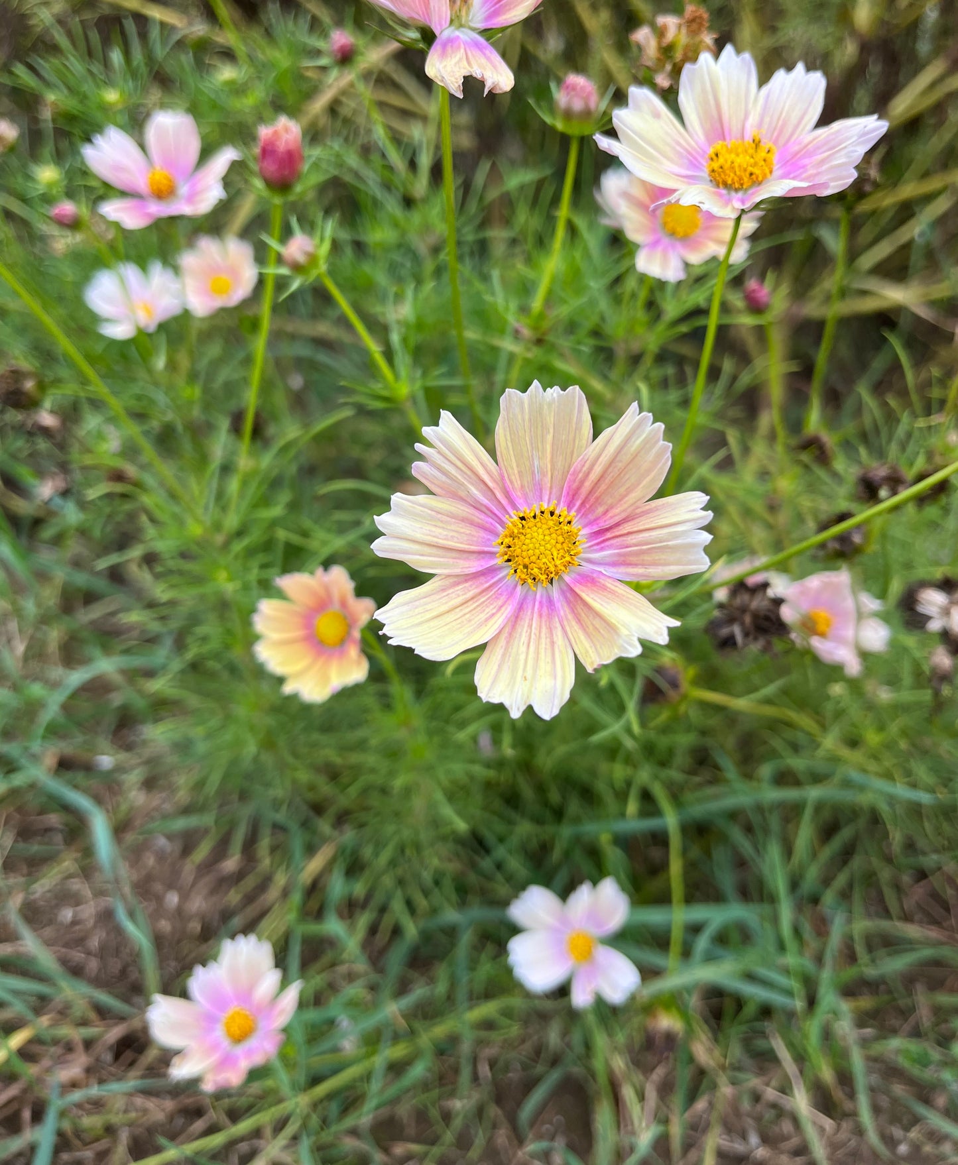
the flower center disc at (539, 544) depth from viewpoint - 9 inches.
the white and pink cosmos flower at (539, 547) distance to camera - 9 inches.
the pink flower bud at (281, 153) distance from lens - 9 inches.
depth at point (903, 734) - 13 inches.
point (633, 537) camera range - 9 inches.
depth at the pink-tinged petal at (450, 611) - 9 inches.
